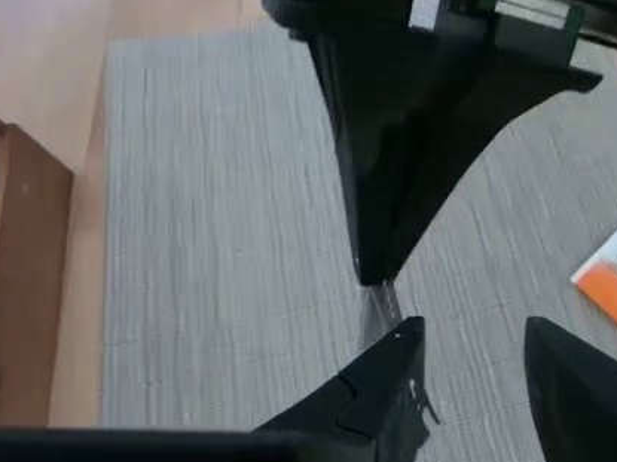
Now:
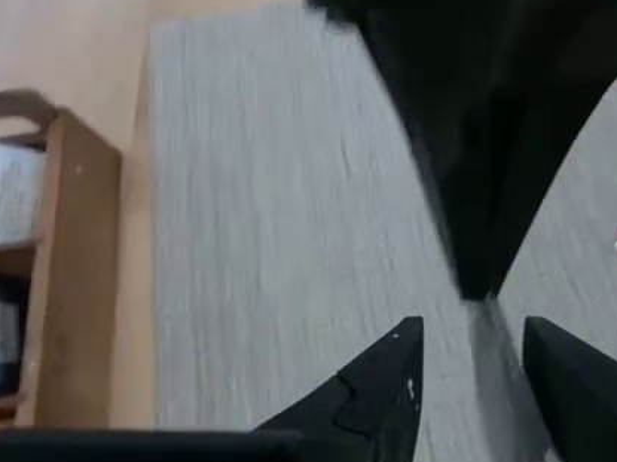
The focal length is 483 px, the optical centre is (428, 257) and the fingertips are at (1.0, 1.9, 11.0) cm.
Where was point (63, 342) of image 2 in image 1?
out of view
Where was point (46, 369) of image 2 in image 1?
out of view
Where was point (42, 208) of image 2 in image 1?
out of view
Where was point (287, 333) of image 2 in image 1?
[244, 363]
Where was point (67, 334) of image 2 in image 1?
[2, 365]
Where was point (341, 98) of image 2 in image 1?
[305, 128]
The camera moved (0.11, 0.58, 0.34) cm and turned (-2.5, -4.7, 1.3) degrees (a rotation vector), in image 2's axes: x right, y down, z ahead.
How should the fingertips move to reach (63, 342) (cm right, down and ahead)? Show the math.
Same point in image 1: out of view, so can't triangulate
Estimated depth ~ 23.4 cm
Right of the camera ~ -17.9 cm
Down from the camera ~ 4.2 cm
Offset = (right, down, depth) - fingertips = (-17.9, 4.2, 23.4) - (1.0, 1.9, 11.0) = (-18.9, 2.3, 12.4) cm
If I closed now, would that point be between the fingertips? no
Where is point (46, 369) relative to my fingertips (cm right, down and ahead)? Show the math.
Same point in image 1: out of view, so can't triangulate
Estimated depth ~ 22.1 cm
Right of the camera ~ -17.7 cm
Down from the camera ~ 5.2 cm
Offset = (right, down, depth) - fingertips = (-17.7, 5.2, 22.1) - (1.0, 1.9, 11.0) = (-18.7, 3.3, 11.1) cm
If I closed now, would that point be between the fingertips? no
